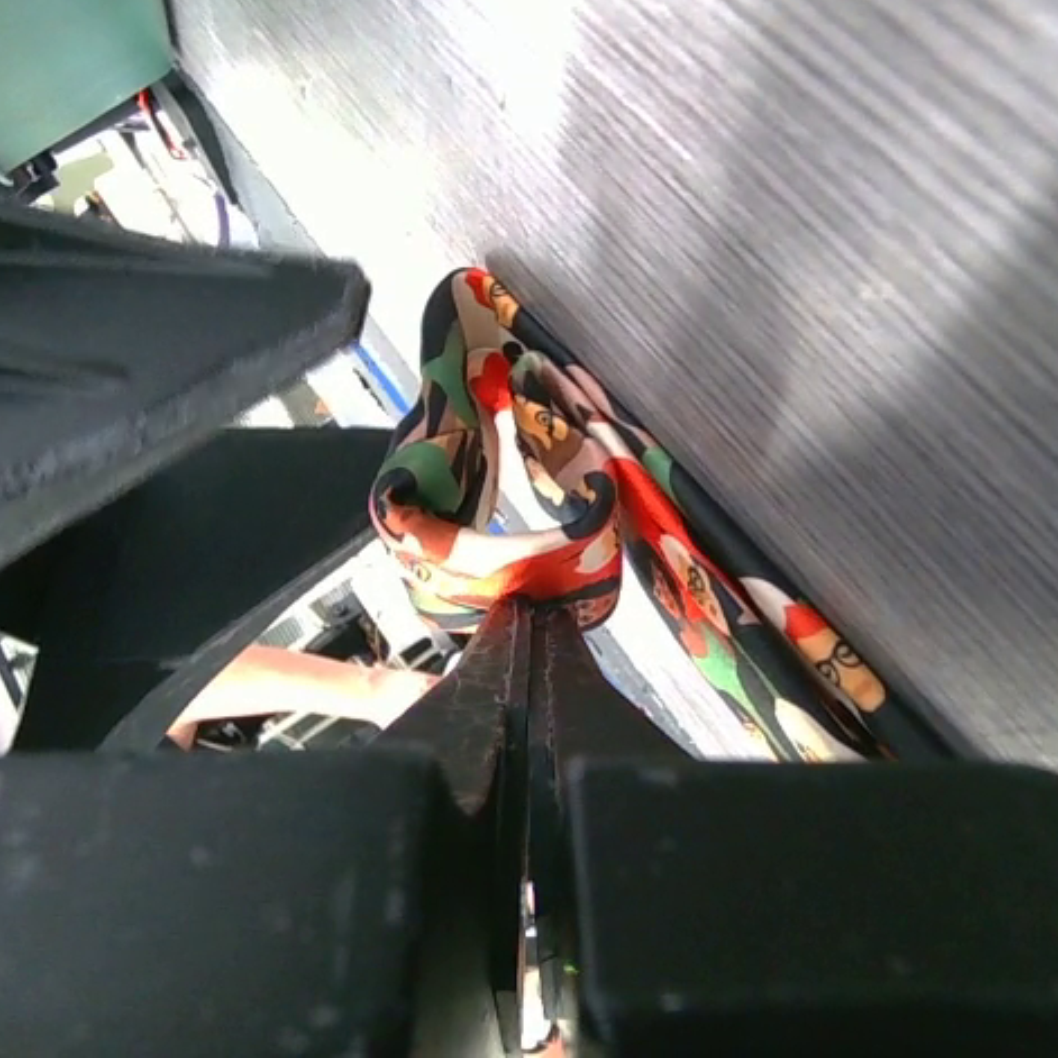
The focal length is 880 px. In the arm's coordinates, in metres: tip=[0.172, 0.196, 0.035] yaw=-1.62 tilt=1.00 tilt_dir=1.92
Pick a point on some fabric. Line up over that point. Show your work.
Fabric: pixel (800, 688)
Spot straight below the gripper: (631, 559)
Offset right in the picture ≈ 0.033 m
Offset up in the picture ≈ 0.025 m, ignoring height (the point only appears below the landing spot because of the viewpoint)
Picture right, in the arm's axes = (cos(yaw), sin(yaw)) = (cos(-1.62), sin(-1.62)) = (-0.049, -0.999)
Picture up, in the arm's axes = (-sin(yaw), cos(yaw)) = (0.999, -0.049)
Move = offset right · picture right + offset up · picture up = 0.033 · (-0.049, -0.999) + 0.025 · (0.999, -0.049) = (0.023, -0.034) m
Goal = tip + move = (0.172, 0.196) + (0.023, -0.034) = (0.195, 0.162) m
Length of the move = √(0.023² + (-0.034)²) = 0.041 m
Lined up before moving (within 0.02 m)? 0.041 ≥ 0.02, so no
